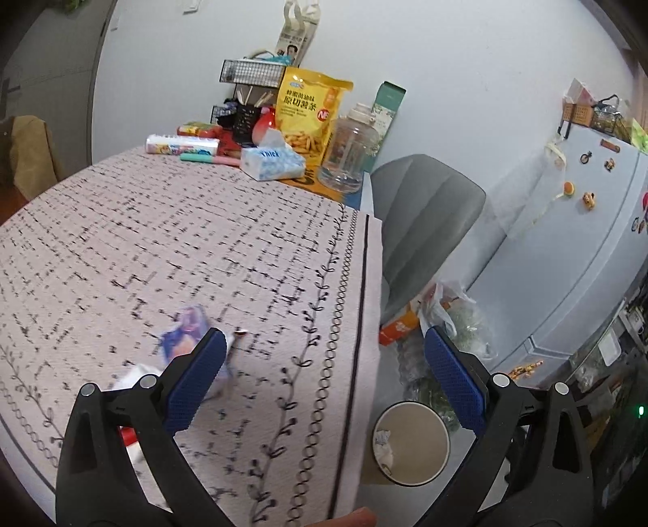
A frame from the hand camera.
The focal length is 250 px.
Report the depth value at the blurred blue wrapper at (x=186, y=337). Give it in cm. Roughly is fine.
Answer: 17 centimeters
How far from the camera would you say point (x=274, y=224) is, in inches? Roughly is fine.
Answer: 16 inches
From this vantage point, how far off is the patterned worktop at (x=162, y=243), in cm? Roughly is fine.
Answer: 28 centimeters
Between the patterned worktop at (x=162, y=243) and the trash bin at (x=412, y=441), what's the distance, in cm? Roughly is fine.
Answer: 80 centimeters
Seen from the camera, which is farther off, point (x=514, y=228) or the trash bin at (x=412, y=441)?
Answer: point (x=514, y=228)
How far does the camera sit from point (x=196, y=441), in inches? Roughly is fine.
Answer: 5 inches
